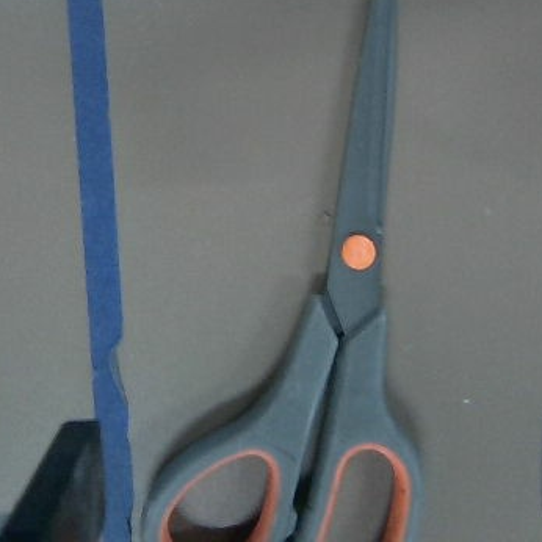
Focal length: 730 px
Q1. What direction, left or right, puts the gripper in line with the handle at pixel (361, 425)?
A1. Right.

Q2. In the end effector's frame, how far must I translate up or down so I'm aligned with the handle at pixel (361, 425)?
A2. Down 23 millimetres.

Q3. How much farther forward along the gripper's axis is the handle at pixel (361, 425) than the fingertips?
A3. 50 millimetres.

